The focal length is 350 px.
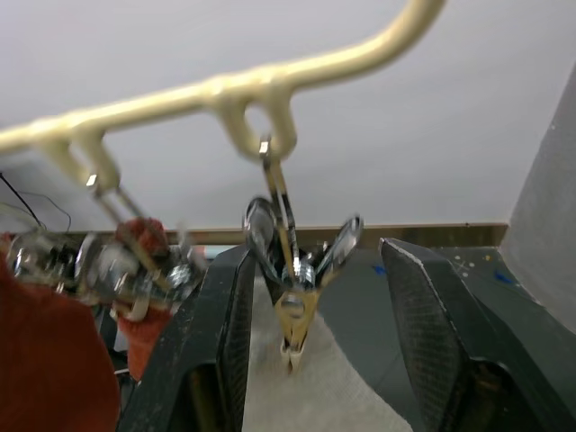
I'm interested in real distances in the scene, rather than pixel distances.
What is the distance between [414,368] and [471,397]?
0.063 feet

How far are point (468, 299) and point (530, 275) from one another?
1010 mm

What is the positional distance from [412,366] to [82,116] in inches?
4.09

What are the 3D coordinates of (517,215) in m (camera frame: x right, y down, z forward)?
(0.586, -0.005, 0.898)

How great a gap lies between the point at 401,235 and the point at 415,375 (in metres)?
0.947

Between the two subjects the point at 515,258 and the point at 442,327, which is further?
the point at 515,258

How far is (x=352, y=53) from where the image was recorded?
80 millimetres

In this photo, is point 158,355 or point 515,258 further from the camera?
point 515,258

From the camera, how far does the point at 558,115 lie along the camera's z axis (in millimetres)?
744

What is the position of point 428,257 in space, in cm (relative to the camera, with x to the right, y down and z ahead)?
(3.3, 1.0, 8.3)

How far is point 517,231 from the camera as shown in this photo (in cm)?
90.3

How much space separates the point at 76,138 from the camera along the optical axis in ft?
0.311

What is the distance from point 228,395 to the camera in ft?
0.207

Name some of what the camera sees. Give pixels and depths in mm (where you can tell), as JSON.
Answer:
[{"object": "grey sock", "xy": [338, 404]}, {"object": "metal clip", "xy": [293, 310], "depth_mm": 110}]

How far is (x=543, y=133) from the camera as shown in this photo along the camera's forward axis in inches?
31.05

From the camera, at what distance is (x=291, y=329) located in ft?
0.373

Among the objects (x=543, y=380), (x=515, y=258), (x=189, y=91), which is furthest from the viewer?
(x=515, y=258)

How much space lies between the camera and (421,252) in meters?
0.088
